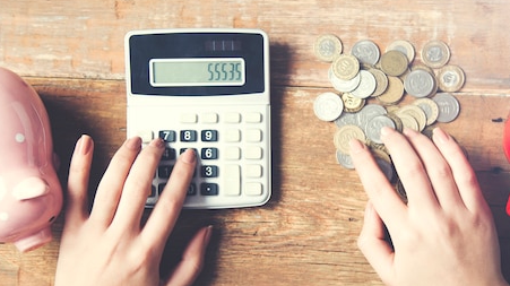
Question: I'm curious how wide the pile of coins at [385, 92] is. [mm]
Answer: 127 millimetres

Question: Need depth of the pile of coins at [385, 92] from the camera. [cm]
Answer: 62.4 centimetres

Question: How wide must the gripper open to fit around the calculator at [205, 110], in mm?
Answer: 121 millimetres

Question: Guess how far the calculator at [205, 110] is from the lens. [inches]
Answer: 23.9 inches

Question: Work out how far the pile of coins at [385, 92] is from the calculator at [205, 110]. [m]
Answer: 0.149 metres

